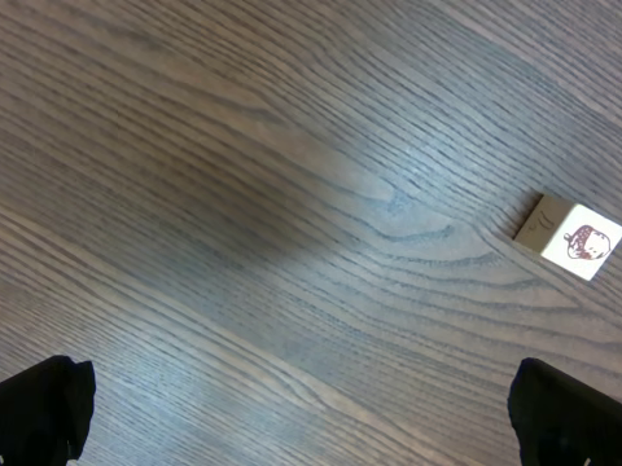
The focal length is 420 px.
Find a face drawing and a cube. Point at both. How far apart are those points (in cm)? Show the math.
Face drawing: at (590, 246), depth ≈ 20.7 cm
Cube: at (566, 232), depth ≈ 20.6 cm
Offset across the image ≈ 1.4 cm
Depth offset = 20.7 − 20.6 = 0.1 cm
Total distance = √(offset across the image² + depth offset²) = √(1.4² + 0.1²) = 1.4 cm
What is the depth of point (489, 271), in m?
0.24
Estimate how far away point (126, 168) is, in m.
0.23
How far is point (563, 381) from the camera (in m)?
0.08
